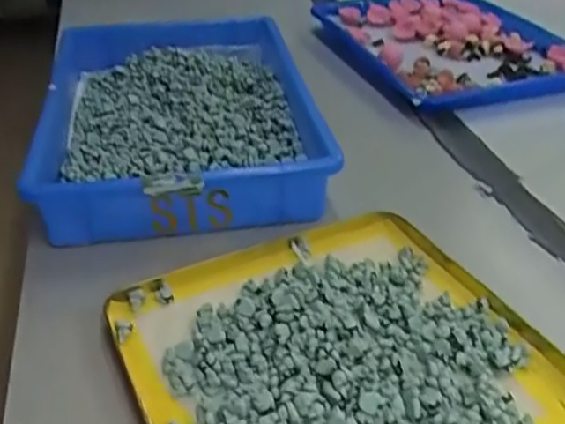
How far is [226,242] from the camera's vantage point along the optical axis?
0.54 m

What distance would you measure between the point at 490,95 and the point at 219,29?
1.046ft

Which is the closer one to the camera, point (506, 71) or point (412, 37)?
point (506, 71)

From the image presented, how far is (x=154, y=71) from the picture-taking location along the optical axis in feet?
2.51

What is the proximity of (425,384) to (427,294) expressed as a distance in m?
0.09

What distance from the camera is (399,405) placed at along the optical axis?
1.204 feet

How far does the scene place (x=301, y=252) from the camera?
0.50 m

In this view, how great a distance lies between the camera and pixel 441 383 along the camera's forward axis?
379 millimetres

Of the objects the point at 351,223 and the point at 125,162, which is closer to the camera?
the point at 351,223

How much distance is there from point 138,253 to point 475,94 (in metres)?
0.40

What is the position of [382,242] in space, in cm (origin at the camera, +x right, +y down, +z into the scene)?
(7.9, 2.4, 51.7)

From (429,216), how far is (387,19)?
0.975ft

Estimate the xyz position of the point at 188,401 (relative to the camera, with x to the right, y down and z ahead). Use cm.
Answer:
(-5.6, 11.2, 38.4)

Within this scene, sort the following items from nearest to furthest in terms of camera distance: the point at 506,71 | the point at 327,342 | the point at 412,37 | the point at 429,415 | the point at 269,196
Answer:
1. the point at 429,415
2. the point at 327,342
3. the point at 269,196
4. the point at 506,71
5. the point at 412,37

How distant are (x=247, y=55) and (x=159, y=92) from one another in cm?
11.1

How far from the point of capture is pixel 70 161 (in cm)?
59.3

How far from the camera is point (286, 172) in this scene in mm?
490

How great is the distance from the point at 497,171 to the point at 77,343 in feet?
1.28

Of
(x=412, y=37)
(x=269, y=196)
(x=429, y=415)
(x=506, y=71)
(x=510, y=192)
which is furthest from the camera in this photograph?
(x=412, y=37)

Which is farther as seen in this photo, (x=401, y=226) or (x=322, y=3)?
(x=322, y=3)

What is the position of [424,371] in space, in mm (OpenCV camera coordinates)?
(85, 95, 389)

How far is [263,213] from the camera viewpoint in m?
0.53

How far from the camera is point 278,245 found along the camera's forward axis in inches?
19.61
